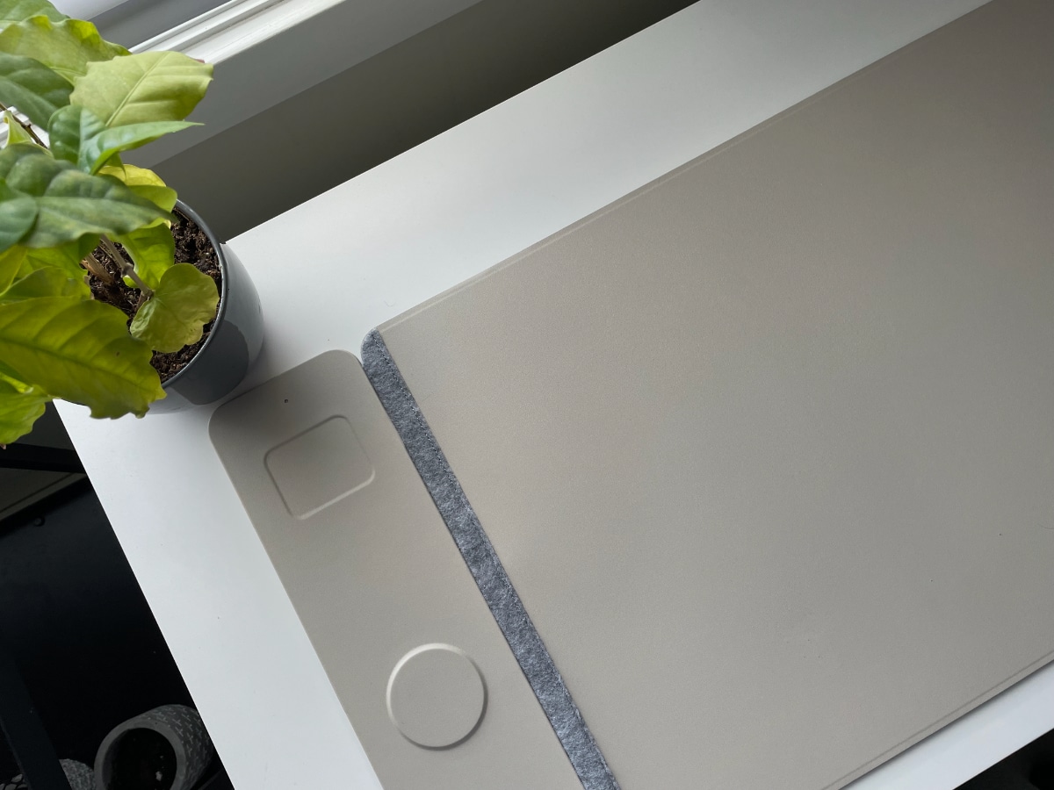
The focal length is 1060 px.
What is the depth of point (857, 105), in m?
0.70
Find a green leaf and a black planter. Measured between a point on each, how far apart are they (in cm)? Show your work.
Green leaf: at (99, 137), depth: about 45.6 cm
Black planter: at (221, 339), depth: about 60.3 cm
Offset across the image: about 8.0 cm
Depth offset = 60.3 - 45.6 = 14.7 cm
Total distance = sqrt(offset across the image^2 + depth offset^2) = sqrt(8.0^2 + 14.7^2) = 16.7 cm
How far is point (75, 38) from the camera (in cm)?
50.1
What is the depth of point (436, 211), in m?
0.72
